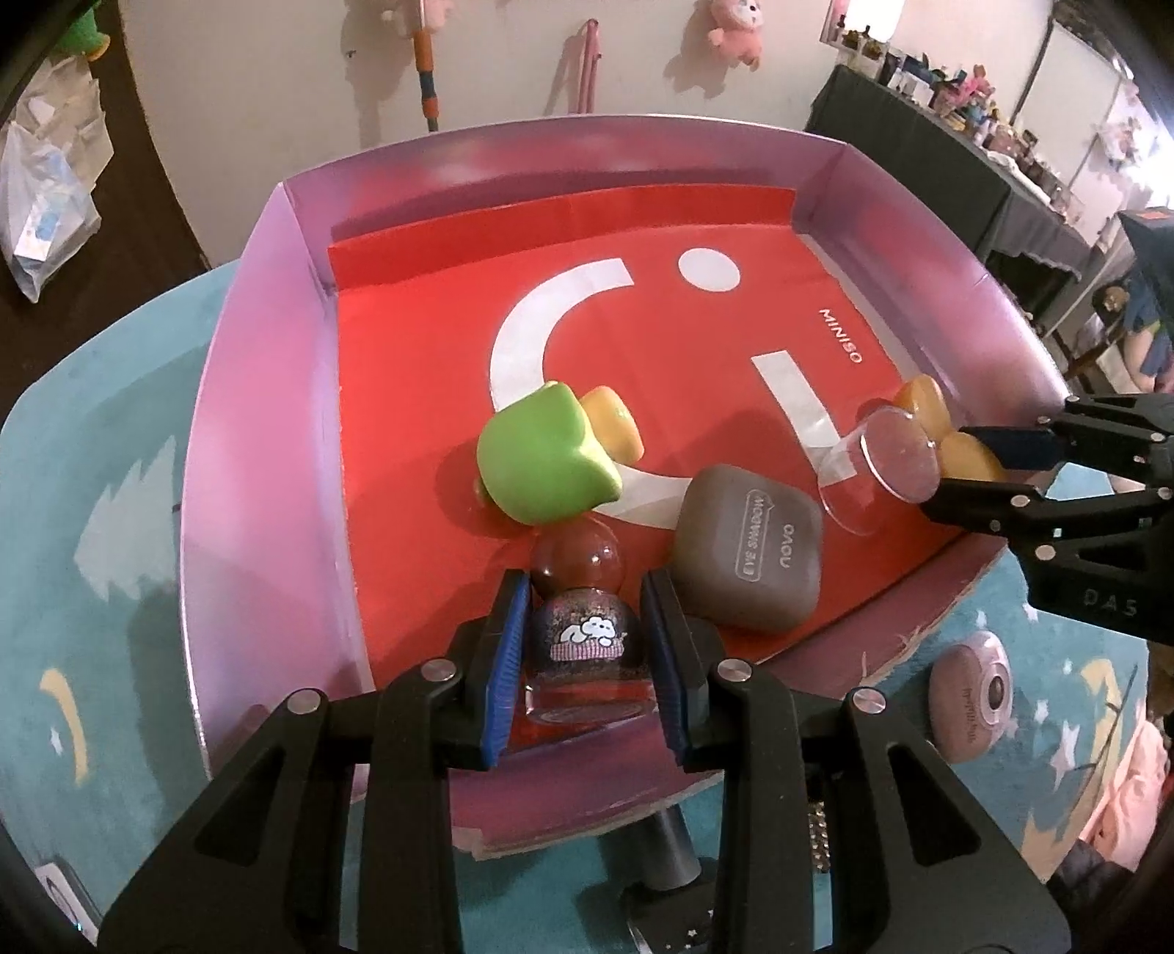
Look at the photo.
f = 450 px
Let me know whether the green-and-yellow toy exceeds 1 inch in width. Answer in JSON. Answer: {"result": true}
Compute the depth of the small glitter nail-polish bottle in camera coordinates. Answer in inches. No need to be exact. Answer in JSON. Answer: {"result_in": 4}
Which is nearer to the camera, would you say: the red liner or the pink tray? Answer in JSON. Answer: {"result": "pink tray"}
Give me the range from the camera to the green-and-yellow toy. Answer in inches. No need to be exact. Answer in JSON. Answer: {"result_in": 5}
